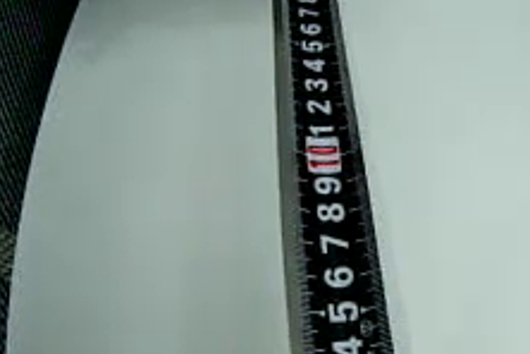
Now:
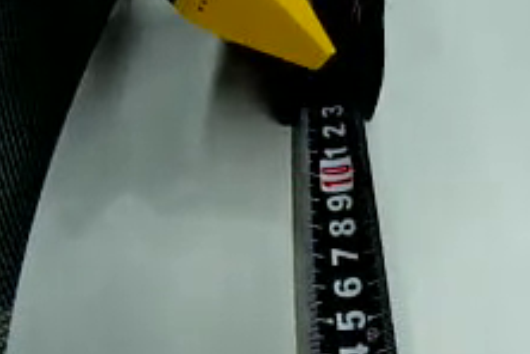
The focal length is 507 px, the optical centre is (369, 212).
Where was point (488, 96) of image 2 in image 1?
out of view
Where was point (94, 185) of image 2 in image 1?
[113, 31]
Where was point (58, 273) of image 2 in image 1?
[83, 96]
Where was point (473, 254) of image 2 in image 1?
[427, 45]
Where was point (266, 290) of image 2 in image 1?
[260, 78]
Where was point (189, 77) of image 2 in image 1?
out of view
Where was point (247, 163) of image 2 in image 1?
out of view
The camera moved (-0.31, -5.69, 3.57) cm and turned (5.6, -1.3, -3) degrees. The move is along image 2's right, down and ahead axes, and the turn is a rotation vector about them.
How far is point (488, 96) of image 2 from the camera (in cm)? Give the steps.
Same point in image 1: out of view, so can't triangulate
Depth: about 18.5 cm
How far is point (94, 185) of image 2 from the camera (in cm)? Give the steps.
Same point in image 1: (113, 31)
Lens distortion: too large to triangulate
Depth: about 17.0 cm
